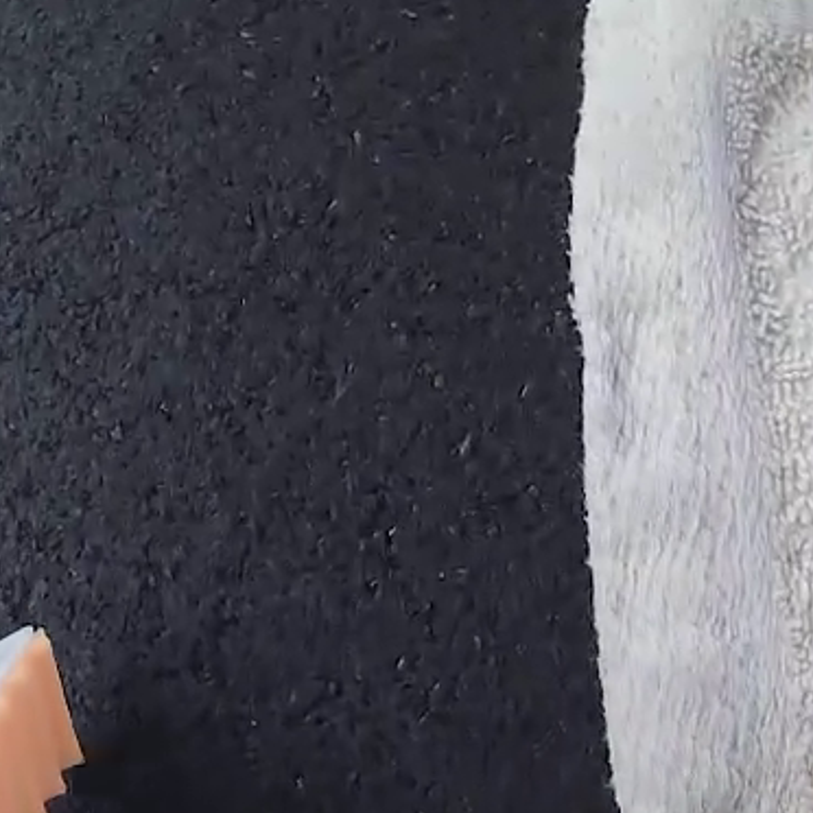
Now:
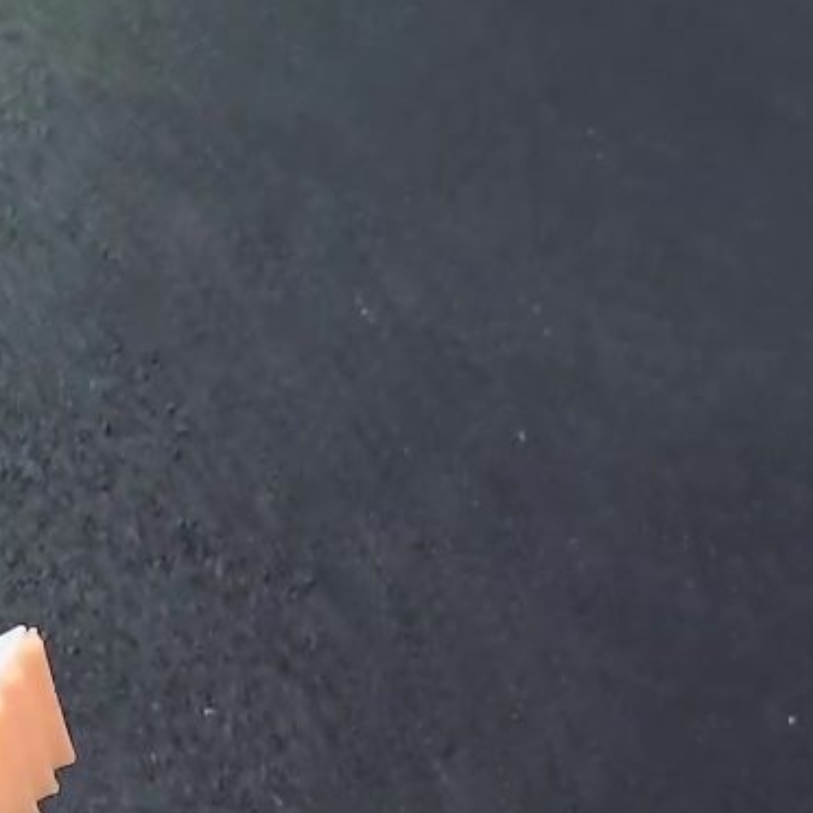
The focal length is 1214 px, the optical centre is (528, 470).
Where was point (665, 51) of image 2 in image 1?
out of view
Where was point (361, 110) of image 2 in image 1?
out of view
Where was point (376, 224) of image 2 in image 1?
out of view
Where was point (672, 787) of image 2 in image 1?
out of view
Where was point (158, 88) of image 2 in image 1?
out of view
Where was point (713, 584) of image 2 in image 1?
out of view
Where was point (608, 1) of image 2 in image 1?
out of view
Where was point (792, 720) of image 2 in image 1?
out of view
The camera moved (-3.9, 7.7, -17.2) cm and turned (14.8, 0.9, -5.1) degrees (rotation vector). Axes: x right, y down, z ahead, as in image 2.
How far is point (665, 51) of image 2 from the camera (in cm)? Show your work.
In image 1: out of view, so can't triangulate
Depth ~ 32.5 cm
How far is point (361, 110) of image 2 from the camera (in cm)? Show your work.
In image 1: out of view, so can't triangulate
Depth ~ 30.5 cm
